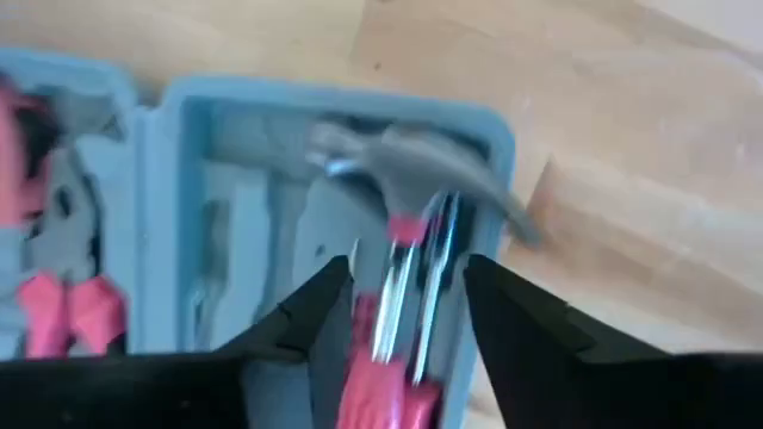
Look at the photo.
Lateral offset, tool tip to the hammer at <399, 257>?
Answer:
Left by 0.1 inches
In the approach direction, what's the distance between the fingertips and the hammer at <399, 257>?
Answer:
1.2 inches
